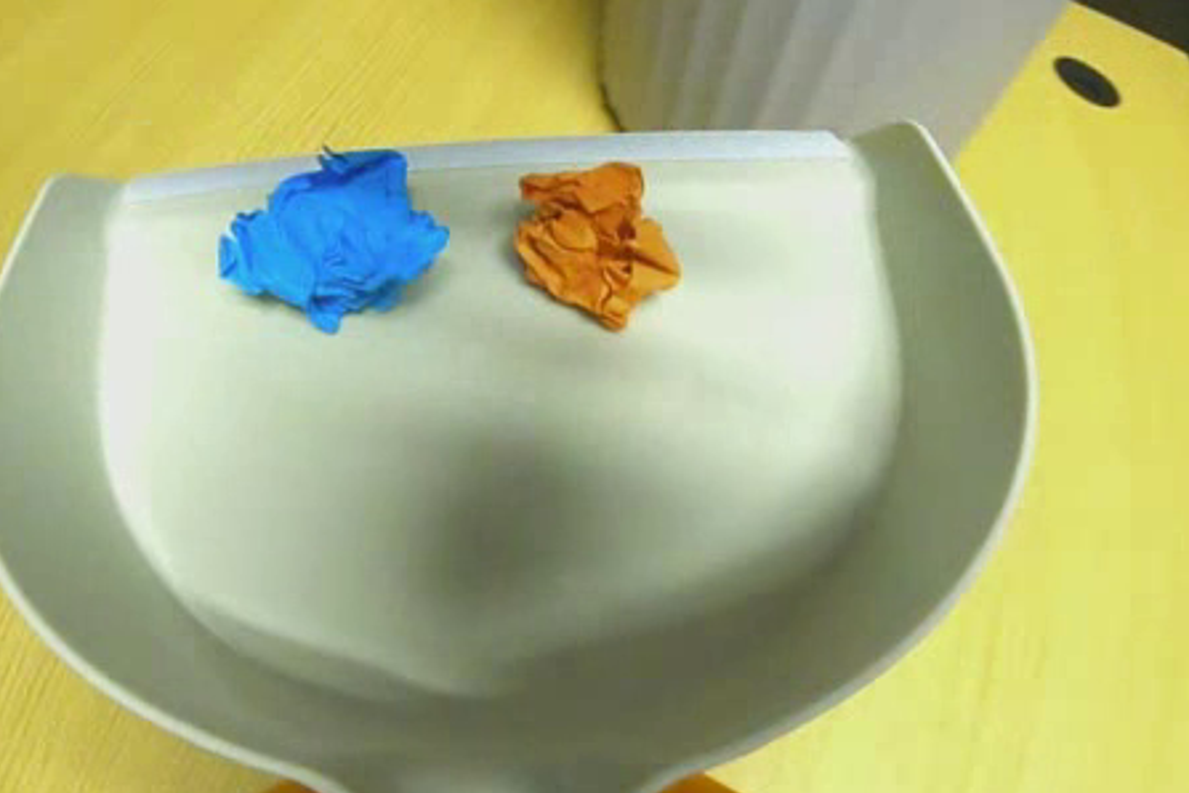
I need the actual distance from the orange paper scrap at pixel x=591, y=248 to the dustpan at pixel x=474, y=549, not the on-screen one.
About 71 millimetres.
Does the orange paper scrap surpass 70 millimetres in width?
no
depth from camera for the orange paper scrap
About 169 millimetres from the camera.
